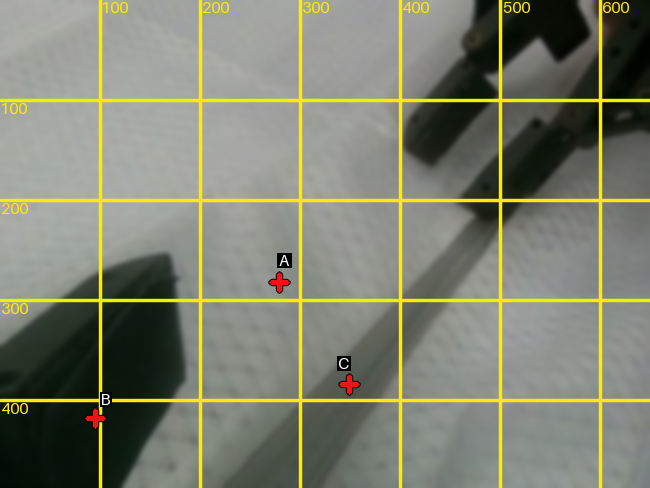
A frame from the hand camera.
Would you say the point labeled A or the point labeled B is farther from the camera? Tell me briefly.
Probably the point labeled A.
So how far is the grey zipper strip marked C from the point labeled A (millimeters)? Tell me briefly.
About 38 millimetres.
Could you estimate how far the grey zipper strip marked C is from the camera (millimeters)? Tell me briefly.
Around 163 millimetres.
